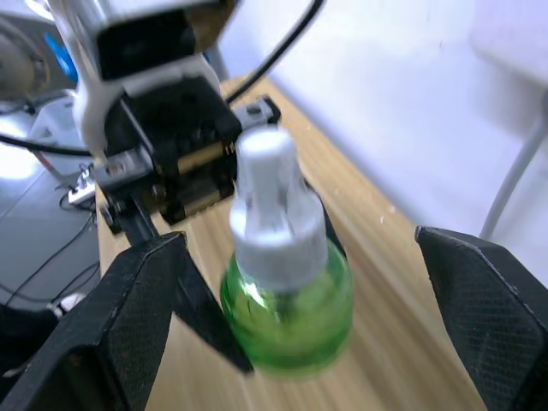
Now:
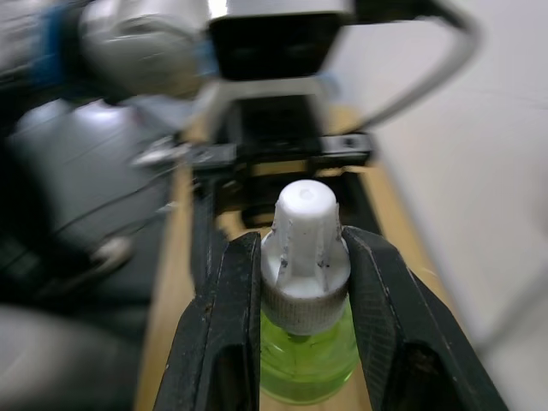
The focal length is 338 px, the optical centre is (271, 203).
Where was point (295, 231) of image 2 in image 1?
moved
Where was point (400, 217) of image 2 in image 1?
[341, 163]
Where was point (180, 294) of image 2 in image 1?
hidden
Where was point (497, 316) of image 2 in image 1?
[471, 225]
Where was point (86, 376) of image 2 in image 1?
out of view
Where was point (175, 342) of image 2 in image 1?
on the gripper
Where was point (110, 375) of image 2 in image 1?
out of view
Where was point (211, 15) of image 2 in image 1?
moved
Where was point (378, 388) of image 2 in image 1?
on the gripper
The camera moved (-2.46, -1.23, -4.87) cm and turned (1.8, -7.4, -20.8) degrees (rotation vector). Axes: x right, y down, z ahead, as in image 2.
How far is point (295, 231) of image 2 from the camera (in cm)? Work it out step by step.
In image 1: it moved, so can't triangulate
Depth by eye ~ 8.0 cm
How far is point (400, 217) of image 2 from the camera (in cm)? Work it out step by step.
In image 1: (341, 163)
Lens distortion: small
Without the rotation = (341, 163) rotated by (-1.8, 7.4, 20.8) degrees = (395, 209)
Parallax in y = 209 - 217 = -8 px, too small to triangulate
Depth by eye ~ 42.7 cm
